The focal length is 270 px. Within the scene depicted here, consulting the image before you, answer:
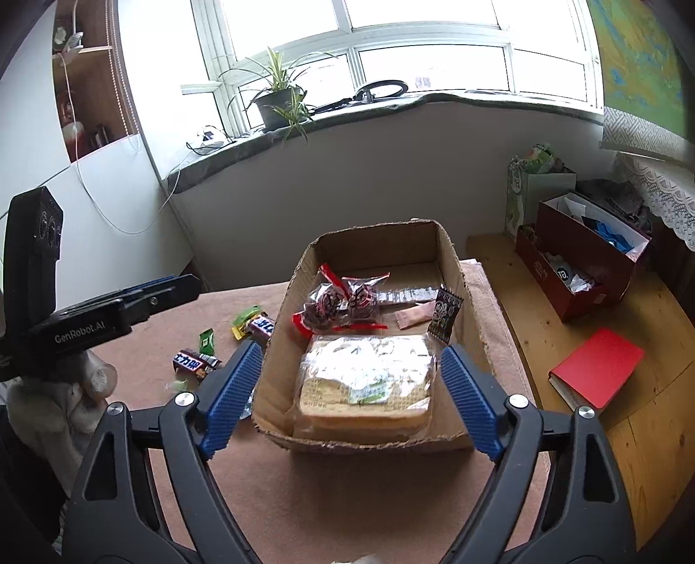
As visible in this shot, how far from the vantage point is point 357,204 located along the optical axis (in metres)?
0.76

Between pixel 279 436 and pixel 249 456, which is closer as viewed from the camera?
pixel 279 436

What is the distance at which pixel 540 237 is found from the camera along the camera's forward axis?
57.6 centimetres

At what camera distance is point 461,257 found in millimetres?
859

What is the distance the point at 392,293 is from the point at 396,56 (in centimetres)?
138.1

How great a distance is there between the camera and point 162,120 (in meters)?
0.69

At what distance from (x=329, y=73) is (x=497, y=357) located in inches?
58.05

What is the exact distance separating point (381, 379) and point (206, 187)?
80.2 centimetres

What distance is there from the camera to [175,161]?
77.9 centimetres

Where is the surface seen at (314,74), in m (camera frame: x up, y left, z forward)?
(1.062, 0.186, 1.128)

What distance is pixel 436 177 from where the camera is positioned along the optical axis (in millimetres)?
698

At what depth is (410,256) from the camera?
0.35m

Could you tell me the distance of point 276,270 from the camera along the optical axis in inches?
36.15

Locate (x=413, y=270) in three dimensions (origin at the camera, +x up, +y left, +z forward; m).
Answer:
(0.006, -0.085, 0.347)

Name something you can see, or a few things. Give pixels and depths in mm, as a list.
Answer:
- bagged sliced bread (365, 386): 195 mm
- small black packet (445, 315): 238 mm

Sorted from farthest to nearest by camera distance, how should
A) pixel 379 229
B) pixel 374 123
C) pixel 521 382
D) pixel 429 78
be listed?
pixel 429 78 > pixel 374 123 > pixel 379 229 > pixel 521 382

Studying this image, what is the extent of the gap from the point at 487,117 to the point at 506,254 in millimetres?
403

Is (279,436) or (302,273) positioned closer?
(279,436)
